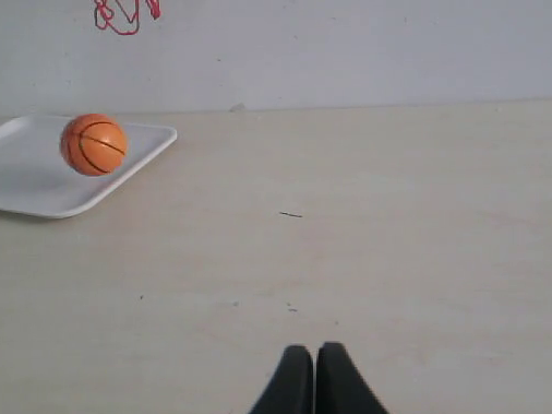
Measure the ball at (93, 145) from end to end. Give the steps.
Real size ≈ 5.8 cm
Endpoints: (93, 114), (93, 175)
Size in pixels = 175 - 114 = 61 px
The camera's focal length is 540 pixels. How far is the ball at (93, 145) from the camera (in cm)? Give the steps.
Distance = focal length * real size / size in pixels = 540 * 5.8 / 61 = 51.3 cm
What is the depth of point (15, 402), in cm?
32.7
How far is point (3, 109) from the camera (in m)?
0.754
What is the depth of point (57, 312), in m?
0.391
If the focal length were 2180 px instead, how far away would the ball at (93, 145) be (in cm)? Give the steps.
Distance = focal length * real size / size in pixels = 2180 * 5.8 / 61 = 207.3 cm
